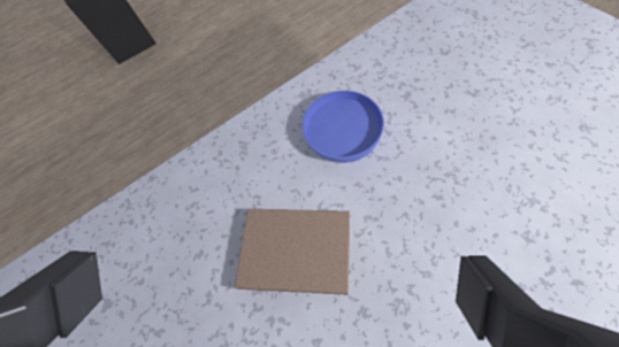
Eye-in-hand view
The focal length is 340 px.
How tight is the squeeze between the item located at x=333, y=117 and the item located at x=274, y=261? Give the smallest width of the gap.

60 mm

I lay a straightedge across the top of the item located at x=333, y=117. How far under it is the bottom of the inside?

13 mm

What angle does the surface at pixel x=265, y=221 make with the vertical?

90 deg

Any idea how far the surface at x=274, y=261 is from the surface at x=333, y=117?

187 mm

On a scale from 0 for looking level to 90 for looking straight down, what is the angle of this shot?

63 deg

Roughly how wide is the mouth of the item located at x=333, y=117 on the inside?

95 mm

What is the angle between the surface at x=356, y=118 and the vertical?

90 deg

